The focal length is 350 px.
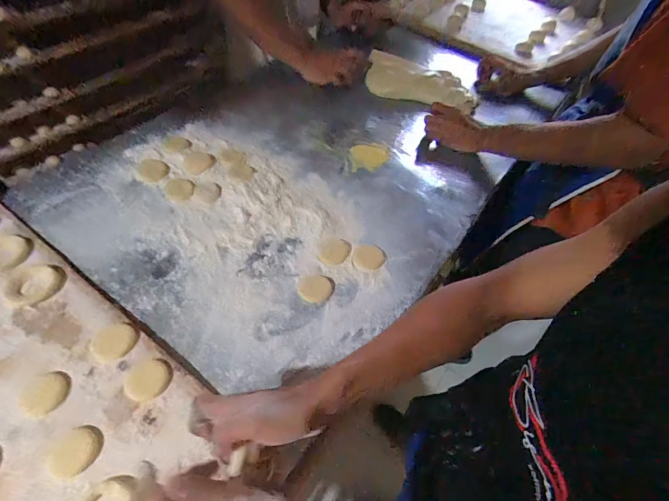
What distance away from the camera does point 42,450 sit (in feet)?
1.235

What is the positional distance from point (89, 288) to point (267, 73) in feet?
1.829

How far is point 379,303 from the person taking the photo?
51.1 cm

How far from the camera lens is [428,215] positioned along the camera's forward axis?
0.621 m

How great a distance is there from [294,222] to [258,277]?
0.372 ft

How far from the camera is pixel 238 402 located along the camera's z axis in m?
0.311

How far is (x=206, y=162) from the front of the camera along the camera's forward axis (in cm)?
65.6

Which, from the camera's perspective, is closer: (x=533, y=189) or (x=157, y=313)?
(x=157, y=313)

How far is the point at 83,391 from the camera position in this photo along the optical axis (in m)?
0.412

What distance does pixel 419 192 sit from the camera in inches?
25.56

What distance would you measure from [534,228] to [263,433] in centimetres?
67.7

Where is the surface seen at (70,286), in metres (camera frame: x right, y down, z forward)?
(-0.364, 0.049, 0.488)

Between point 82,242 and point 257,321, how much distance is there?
30.5 centimetres

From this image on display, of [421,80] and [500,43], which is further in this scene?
[500,43]

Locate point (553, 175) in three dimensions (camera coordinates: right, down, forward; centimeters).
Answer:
(41.5, -14.3, 66.8)

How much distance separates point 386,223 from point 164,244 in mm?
359

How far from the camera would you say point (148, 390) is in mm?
414

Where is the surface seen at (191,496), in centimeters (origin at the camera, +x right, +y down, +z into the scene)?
(-11.2, 19.3, 27.6)

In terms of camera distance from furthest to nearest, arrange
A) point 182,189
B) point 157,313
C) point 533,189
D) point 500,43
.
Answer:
point 500,43
point 533,189
point 182,189
point 157,313

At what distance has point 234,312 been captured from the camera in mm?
495

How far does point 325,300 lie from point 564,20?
3.956 ft

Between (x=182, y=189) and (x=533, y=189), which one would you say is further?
(x=533, y=189)

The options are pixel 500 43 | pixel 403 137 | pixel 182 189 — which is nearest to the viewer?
pixel 182 189
